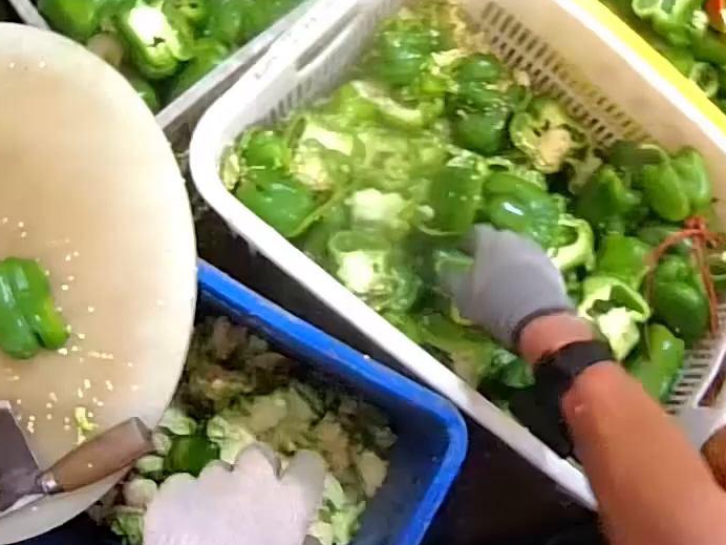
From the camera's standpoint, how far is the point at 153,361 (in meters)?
0.49

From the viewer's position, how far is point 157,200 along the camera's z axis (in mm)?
523

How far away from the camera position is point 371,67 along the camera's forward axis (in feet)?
2.39

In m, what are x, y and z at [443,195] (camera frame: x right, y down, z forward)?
(0.086, -0.082, 0.685)

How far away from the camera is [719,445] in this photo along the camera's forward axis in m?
0.52

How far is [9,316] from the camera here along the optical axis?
1.505ft

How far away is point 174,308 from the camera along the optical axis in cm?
50.6

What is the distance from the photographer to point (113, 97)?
0.53 meters

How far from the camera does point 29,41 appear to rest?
1.739 ft

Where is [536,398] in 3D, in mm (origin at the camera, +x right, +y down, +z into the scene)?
(135, 101, 490)

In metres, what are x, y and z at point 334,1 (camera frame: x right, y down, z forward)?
(-0.032, -0.265, 0.597)

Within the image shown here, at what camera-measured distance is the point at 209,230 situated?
0.80 meters
